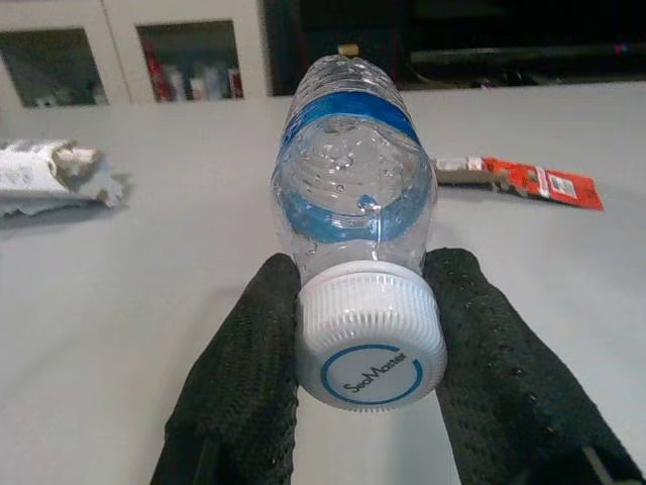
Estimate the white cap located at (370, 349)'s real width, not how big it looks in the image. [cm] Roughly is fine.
3 centimeters or so.
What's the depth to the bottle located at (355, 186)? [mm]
Looks like 106 millimeters.
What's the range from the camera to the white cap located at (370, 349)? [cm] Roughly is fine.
It's about 7 centimeters away.
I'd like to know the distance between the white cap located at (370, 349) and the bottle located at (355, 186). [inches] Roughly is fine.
My estimate is 2 inches.
